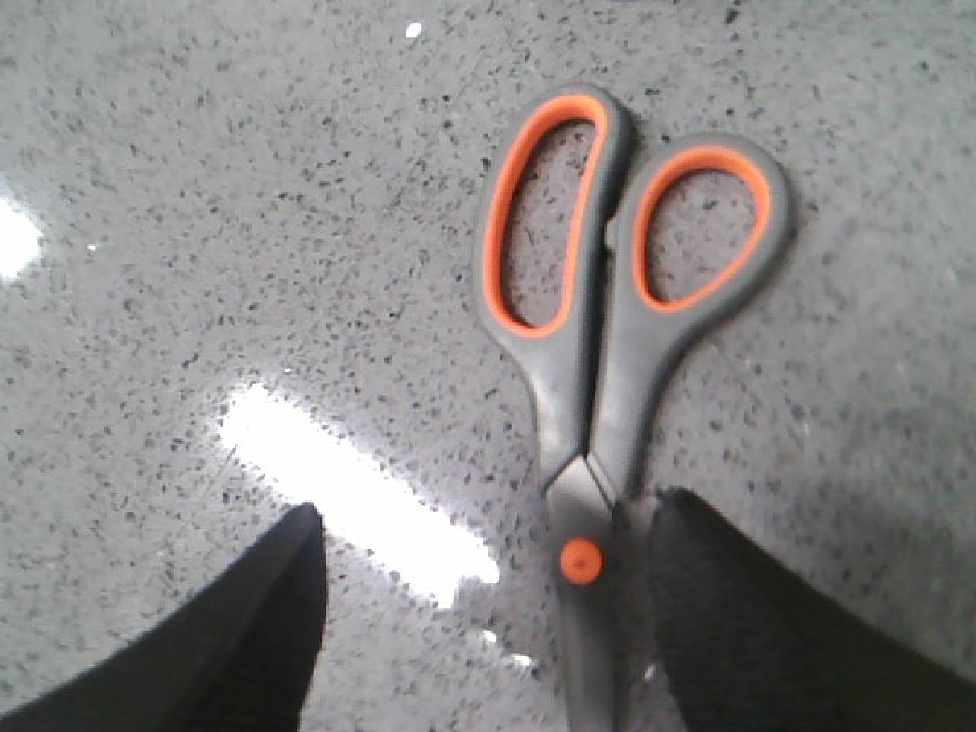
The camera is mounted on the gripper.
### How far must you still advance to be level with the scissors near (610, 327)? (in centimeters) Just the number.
7.7

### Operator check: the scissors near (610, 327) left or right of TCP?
right

